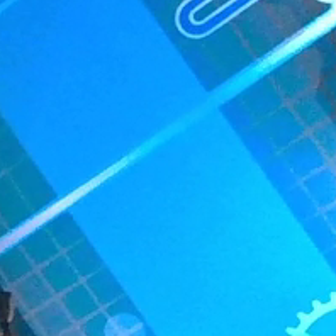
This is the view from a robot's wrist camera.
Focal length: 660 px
Could you estimate how far point (117, 328) is from the camera, in millimetres? Just the number. -> 724
Could you estimate how far point (253, 169) is from the camera, in millimetres? Just the number. -> 713
Could you estimate how far point (187, 273) is from the camera, in millimetres? Just the number. -> 722
Could you estimate how far point (277, 62) is from the camera, in millimetres? Just the number. -> 703
Could you estimate how far point (238, 318) is from the camera, in millimetres? Just the number. -> 730
Could you estimate how far point (14, 275) is from the camera, in millimetres? Just the number. -> 712
Could you estimate how far point (292, 46) is from the camera, in millimetres? Just the number. -> 701
how far point (14, 275) from point (187, 273)
(in millimetres) Just the number. -> 186
